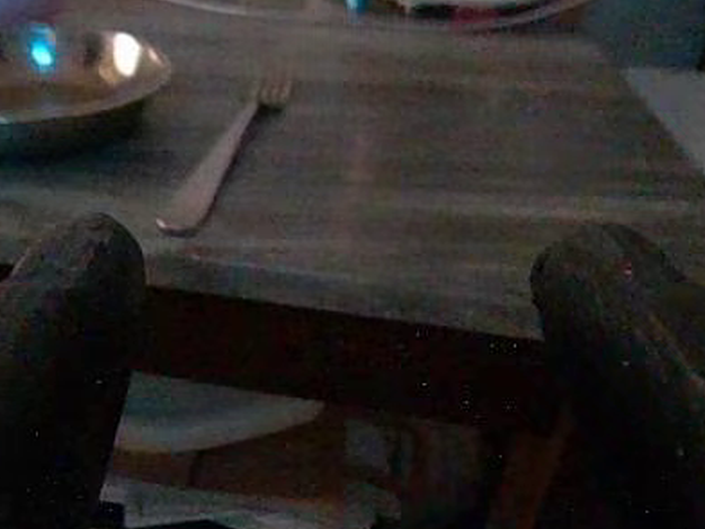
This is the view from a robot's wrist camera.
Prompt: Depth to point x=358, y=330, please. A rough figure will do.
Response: Its depth is about 27 cm.

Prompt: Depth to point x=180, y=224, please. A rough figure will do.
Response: Its depth is about 28 cm.

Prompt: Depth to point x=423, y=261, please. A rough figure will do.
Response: Its depth is about 28 cm.

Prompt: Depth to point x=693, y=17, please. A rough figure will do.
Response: Its depth is about 78 cm.

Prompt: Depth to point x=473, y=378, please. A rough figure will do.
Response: Its depth is about 28 cm.

